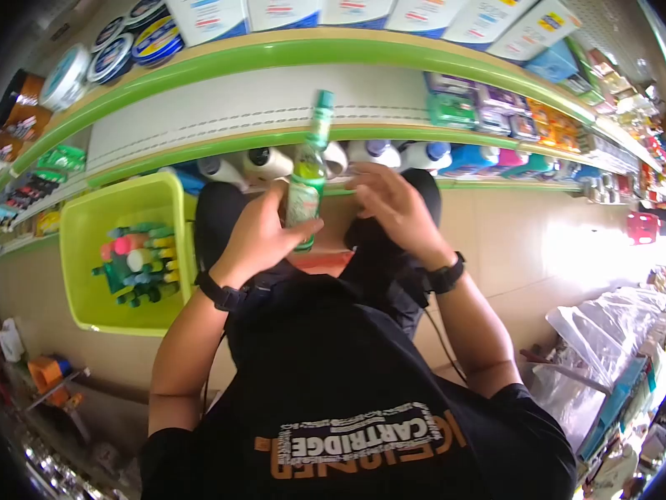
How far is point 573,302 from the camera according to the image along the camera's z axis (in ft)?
5.10

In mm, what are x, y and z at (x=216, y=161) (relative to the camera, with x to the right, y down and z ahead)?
(-331, -246, 639)

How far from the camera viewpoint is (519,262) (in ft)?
3.88

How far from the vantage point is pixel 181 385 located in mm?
260

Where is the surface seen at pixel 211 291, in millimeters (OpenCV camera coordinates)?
(-160, 55, 305)

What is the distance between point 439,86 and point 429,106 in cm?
5.5

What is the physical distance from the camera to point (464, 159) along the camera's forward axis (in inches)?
29.48

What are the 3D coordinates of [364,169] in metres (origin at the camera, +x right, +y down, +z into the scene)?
(0.047, -0.121, 0.370)

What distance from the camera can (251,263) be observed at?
32.1cm

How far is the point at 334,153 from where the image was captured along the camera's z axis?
644mm

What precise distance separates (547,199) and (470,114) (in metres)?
1.32

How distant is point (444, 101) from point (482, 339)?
0.48m

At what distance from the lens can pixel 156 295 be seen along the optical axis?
0.59 m

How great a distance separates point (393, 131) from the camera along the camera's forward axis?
56.0cm

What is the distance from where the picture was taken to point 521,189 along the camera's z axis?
3.633 ft
